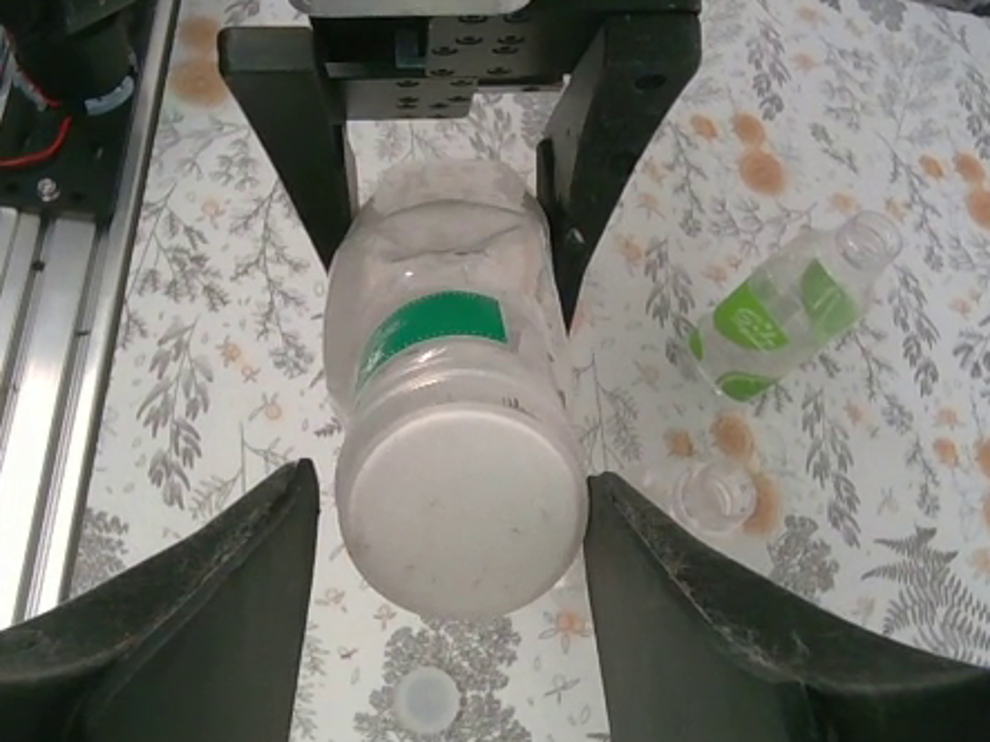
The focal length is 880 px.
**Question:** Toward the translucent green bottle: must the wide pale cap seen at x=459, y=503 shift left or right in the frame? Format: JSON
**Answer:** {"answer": "right"}

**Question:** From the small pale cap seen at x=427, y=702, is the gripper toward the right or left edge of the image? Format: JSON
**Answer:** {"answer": "right"}

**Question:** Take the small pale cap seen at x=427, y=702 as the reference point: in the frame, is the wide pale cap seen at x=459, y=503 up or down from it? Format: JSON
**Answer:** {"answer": "up"}

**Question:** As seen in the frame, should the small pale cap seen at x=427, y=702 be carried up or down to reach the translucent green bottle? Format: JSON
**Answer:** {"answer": "up"}

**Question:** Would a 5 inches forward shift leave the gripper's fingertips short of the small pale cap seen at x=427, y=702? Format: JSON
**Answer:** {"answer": false}

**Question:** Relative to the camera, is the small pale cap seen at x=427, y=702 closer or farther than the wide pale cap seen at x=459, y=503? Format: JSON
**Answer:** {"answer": "farther"}

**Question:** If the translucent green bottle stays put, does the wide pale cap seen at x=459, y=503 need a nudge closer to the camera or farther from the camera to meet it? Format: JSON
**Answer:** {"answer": "farther"}

